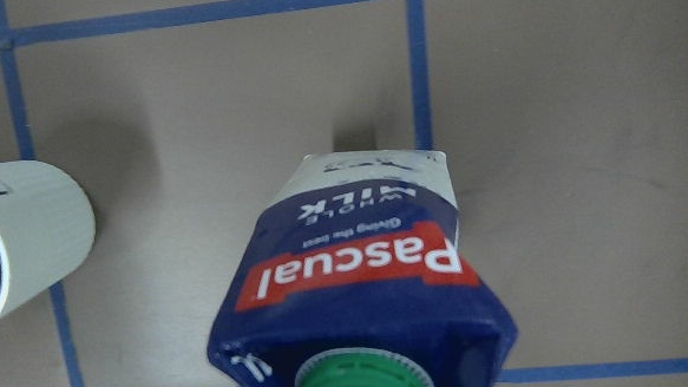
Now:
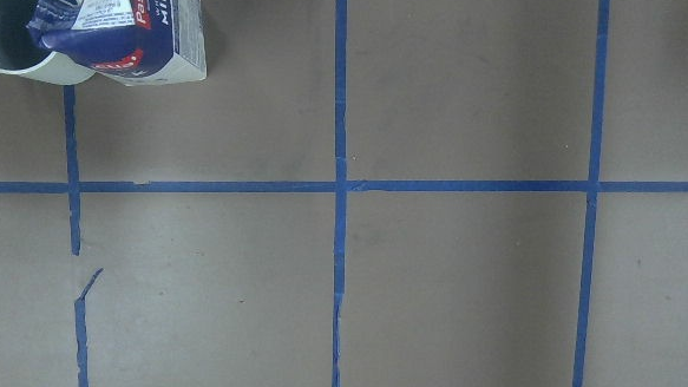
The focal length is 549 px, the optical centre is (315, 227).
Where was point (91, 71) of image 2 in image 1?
[77, 264]
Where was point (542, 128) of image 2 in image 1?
out of view
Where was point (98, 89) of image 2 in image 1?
[90, 274]
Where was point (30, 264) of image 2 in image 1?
out of view
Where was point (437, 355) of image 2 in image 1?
out of view
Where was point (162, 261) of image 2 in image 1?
out of view
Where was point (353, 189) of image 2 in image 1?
hidden
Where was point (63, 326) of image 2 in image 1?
out of view
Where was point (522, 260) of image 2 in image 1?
out of view
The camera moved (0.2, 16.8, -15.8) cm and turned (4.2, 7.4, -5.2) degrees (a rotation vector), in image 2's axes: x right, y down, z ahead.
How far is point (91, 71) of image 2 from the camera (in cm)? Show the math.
Same point in image 1: (77, 264)
Lens distortion: small
Corrected for the turn = (77, 264) rotated by (-4.2, -7.4, 5.2) degrees = (-19, 282)
Shift in y = 282 - 71 = 211 px
Pixels from centre = 282 - 227 = 55 px
Depth = (focal length × move down - pixels from centre × move ahead) / shift = (549 × 16.8 - 55 × (-15.8)) / 211 = (9223.2 - (-869)) / 211 = 10092.2 / 211 = 47.8 cm
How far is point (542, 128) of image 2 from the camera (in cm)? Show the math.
Same point in image 1: out of view, so can't triangulate
Estimated depth ≈ 50.7 cm
